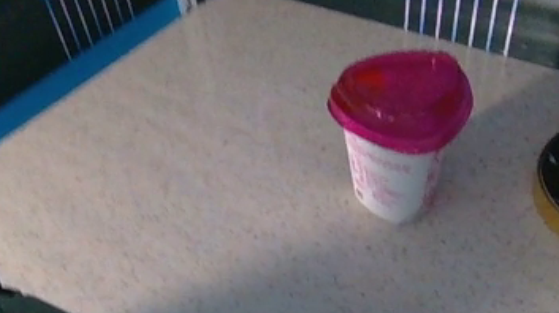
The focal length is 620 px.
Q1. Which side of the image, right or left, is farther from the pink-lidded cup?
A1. left

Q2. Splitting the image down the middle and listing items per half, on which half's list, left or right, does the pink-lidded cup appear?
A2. right

